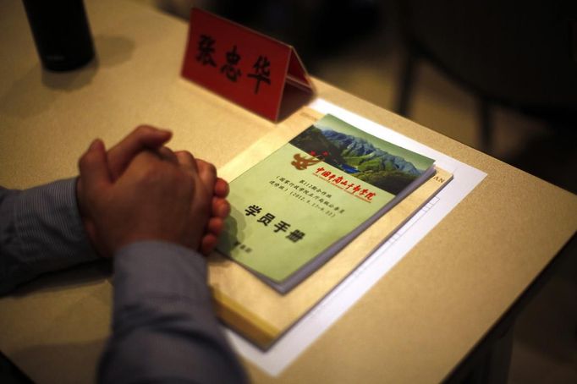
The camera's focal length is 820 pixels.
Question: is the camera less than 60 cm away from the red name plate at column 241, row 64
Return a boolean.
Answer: False

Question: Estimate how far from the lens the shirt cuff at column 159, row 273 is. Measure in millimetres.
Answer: Roughly 657 mm

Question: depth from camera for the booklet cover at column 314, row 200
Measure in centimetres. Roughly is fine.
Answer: Roughly 77 cm

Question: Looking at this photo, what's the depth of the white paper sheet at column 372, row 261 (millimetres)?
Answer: Roughly 727 mm

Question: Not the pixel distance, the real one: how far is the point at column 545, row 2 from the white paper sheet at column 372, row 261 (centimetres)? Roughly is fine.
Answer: Roughly 45 cm

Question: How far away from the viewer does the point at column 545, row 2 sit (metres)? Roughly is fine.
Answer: Roughly 0.98 m

